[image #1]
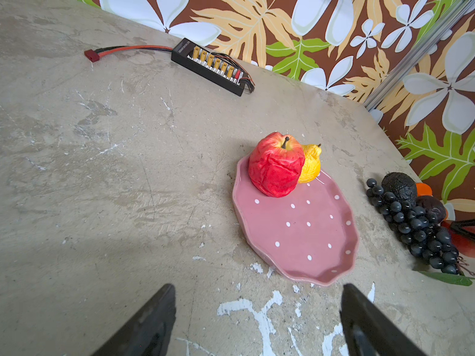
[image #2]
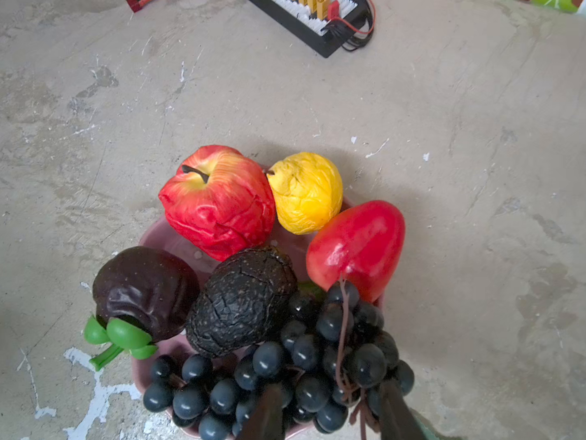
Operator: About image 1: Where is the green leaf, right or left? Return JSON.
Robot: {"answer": "right"}
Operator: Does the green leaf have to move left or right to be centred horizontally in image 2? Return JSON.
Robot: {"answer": "right"}
